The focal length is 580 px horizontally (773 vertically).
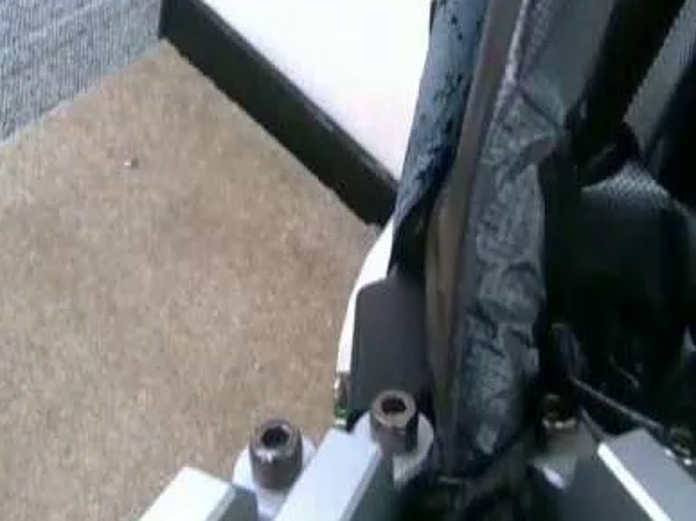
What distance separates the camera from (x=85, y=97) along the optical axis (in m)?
0.53

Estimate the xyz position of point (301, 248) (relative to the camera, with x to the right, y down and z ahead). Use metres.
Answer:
(-0.040, -0.007, 0.522)

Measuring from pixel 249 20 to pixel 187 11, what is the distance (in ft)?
0.23

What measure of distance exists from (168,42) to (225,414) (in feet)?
1.03

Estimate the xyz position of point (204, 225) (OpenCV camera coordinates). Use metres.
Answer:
(-0.121, -0.022, 0.503)

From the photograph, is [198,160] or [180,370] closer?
[180,370]

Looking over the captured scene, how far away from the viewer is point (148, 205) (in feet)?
1.62

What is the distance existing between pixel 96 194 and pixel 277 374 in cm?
18.5

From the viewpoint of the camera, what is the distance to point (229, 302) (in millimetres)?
474

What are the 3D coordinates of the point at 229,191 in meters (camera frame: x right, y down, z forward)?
(-0.105, -0.046, 0.529)

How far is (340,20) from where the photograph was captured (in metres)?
0.49

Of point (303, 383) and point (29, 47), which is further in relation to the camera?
point (29, 47)

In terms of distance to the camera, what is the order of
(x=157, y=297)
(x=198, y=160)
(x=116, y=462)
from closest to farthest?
(x=116, y=462), (x=157, y=297), (x=198, y=160)

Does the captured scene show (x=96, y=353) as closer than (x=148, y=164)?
Yes

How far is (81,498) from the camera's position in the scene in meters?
0.37

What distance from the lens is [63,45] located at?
1.828 ft

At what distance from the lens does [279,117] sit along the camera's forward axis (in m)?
0.56

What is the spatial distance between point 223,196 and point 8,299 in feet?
0.58

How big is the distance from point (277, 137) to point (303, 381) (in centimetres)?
20.1

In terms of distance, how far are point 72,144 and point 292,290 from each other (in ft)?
0.67

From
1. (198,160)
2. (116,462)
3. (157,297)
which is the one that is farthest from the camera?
(198,160)

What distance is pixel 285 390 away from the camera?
451 millimetres

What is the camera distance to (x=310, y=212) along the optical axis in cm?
54.4
